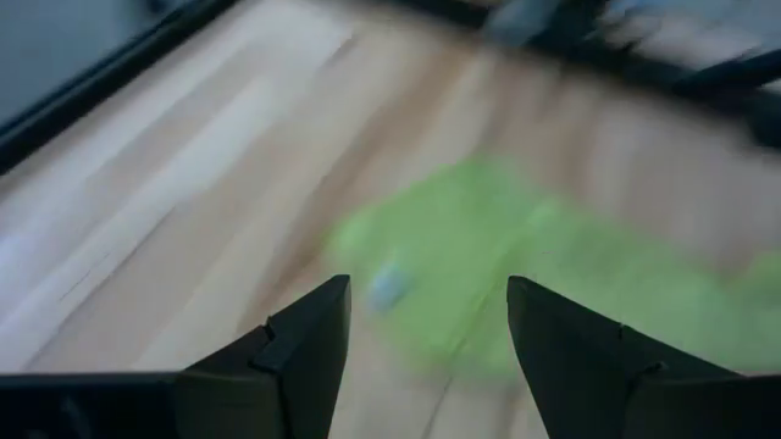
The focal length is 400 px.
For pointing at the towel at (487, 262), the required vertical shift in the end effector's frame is down.
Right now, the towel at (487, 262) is 188 mm from the gripper tips.
